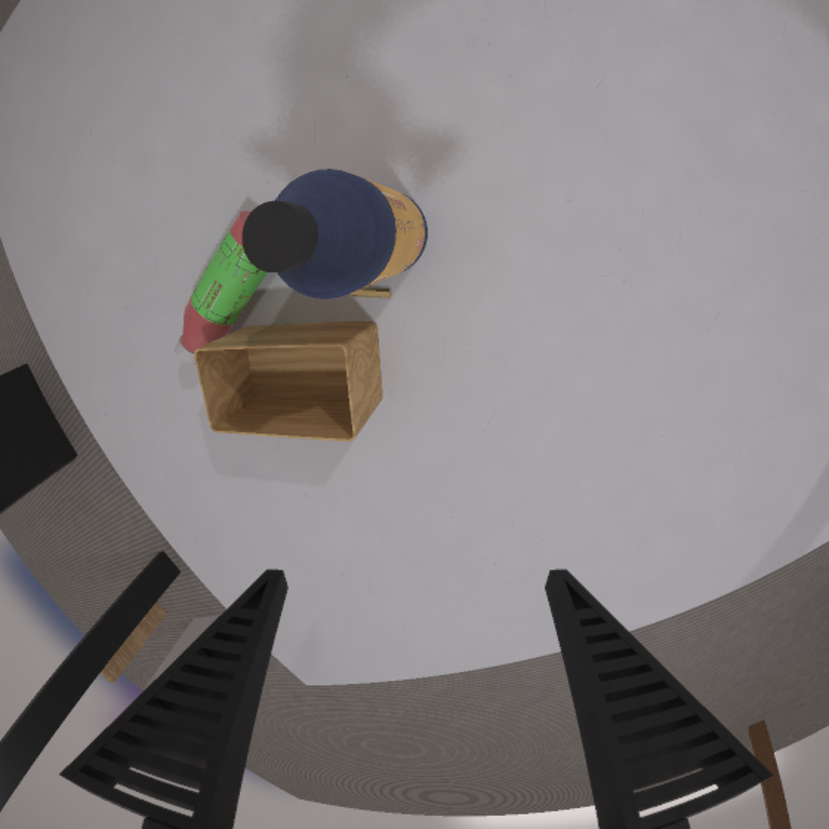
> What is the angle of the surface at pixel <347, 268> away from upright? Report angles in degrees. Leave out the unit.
32
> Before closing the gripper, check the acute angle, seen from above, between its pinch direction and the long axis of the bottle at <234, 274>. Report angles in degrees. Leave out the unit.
48
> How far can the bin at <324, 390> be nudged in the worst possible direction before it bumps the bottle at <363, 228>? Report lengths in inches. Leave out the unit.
1.5
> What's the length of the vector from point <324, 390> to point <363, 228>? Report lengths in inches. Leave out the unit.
8.2
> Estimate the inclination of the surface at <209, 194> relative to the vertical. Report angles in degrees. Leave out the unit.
90
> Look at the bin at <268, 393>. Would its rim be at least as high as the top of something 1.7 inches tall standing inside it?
yes
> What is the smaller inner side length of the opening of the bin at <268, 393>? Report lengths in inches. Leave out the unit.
2.7
